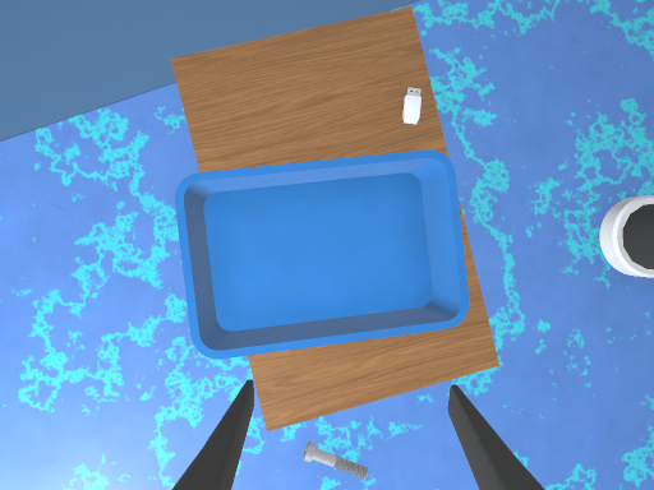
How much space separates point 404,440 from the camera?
46.5 cm

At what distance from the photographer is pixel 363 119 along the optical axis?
456 mm

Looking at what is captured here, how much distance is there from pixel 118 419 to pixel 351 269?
0.288 metres

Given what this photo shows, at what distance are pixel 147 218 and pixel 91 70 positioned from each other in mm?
1114

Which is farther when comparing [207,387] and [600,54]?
[600,54]

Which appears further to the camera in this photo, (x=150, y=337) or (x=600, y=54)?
(x=600, y=54)

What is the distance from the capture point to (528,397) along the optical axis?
47.5 centimetres

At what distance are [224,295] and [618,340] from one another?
0.443 meters

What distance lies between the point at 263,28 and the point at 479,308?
3.913ft

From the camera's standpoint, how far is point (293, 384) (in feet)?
1.485

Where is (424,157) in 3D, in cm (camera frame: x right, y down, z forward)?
(8.7, -7.8, 37.8)

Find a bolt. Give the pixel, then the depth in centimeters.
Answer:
(334,461), 44.4 centimeters

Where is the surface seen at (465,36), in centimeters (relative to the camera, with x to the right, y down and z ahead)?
(15.2, -22.9, 46.7)

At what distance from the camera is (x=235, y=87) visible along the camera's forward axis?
0.446 metres

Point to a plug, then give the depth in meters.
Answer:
(411, 106), 0.452 meters

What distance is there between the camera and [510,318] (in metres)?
0.473

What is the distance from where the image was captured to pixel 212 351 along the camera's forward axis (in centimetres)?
36.5

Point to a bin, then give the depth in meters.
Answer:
(321, 253), 0.451 meters

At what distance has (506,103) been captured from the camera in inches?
18.54

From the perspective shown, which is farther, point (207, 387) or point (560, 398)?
point (560, 398)
